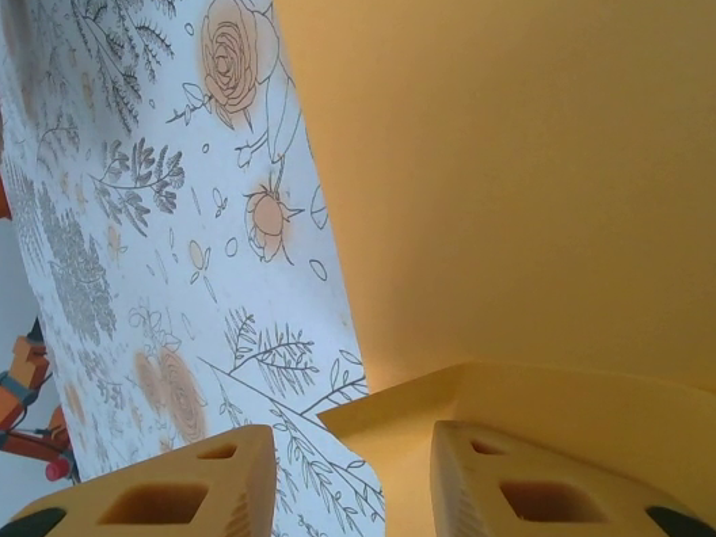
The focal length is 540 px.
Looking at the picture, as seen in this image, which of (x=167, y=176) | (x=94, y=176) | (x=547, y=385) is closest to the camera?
(x=547, y=385)

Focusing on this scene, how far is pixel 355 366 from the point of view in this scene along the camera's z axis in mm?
114

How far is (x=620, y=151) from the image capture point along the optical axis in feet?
0.20

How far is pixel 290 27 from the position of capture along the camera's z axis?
102mm

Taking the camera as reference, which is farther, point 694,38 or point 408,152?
point 408,152

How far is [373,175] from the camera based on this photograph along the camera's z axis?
0.310ft

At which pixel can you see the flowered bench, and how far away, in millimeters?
[145,201], 190 millimeters

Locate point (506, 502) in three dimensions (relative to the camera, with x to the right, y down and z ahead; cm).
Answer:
(1.8, 2.9, 6.7)

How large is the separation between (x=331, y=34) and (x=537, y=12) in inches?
1.60

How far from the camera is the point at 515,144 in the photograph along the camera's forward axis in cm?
7.1

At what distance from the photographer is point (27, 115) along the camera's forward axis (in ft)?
1.02

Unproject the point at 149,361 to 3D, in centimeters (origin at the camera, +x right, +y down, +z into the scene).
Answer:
(-9.2, 4.1, 23.6)

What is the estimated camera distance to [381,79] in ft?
0.29

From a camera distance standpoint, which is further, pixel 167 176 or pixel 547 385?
pixel 167 176

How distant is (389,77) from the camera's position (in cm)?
8.6

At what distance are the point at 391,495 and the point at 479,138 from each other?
2.79 inches

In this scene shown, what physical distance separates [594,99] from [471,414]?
5.0cm

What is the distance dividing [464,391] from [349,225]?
3.8 cm
